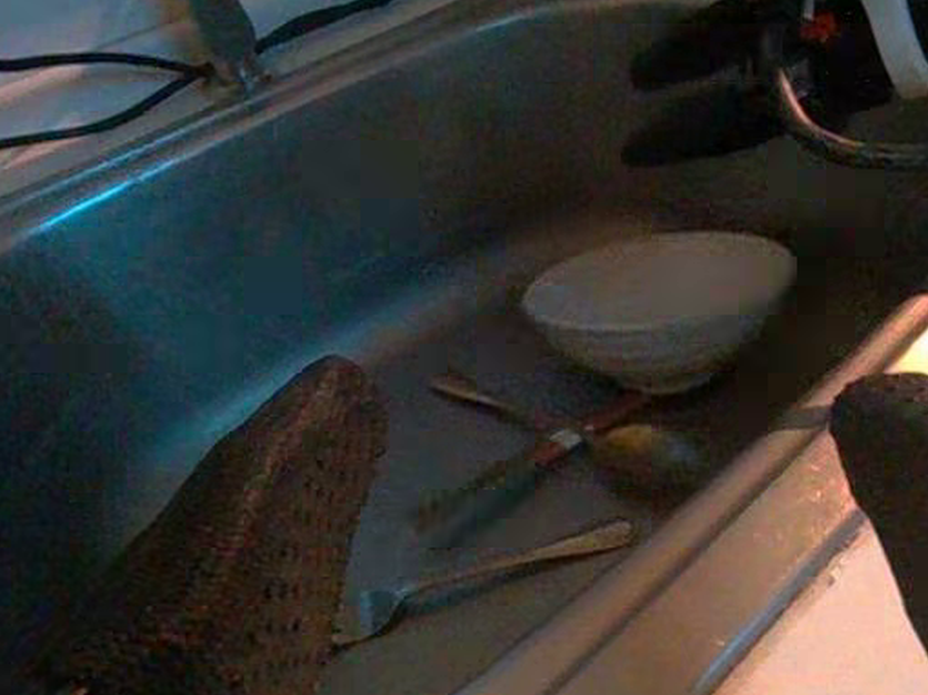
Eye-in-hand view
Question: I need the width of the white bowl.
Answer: 141 mm

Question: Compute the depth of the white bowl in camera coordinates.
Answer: 415 mm

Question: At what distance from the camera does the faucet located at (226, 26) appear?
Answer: 404 mm

